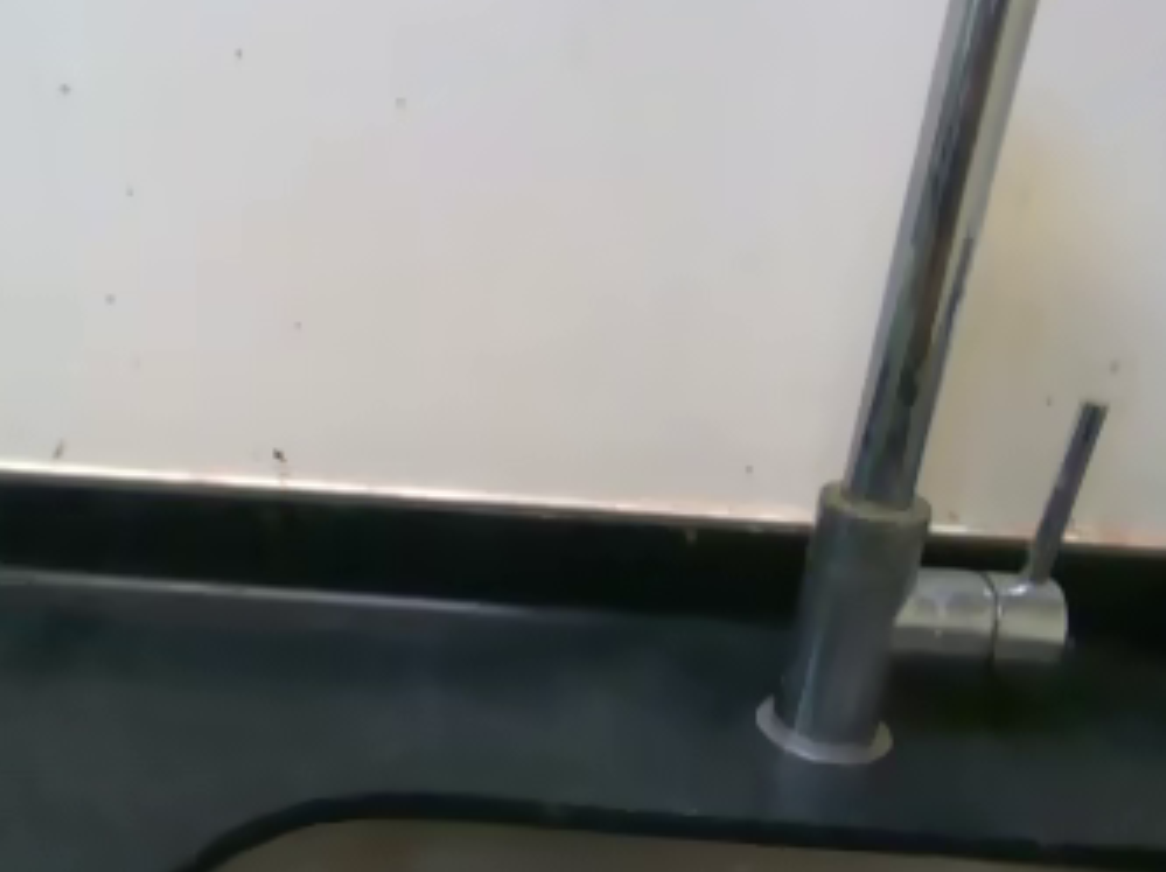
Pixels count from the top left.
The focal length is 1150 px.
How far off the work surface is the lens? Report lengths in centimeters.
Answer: 24.2 centimetres.
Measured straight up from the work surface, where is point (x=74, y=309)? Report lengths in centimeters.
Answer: 11.9 centimetres.
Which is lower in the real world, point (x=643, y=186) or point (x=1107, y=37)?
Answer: Point (x=643, y=186).
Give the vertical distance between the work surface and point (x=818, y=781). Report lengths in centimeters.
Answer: 0.0 centimetres.
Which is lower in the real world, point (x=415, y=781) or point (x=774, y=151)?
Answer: Point (x=415, y=781).
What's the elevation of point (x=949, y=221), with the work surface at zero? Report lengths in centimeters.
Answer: 18.6 centimetres.
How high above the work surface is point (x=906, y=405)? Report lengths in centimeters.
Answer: 12.6 centimetres.
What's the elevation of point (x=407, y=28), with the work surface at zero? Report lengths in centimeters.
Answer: 23.1 centimetres.
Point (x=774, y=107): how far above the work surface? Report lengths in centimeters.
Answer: 21.0 centimetres.
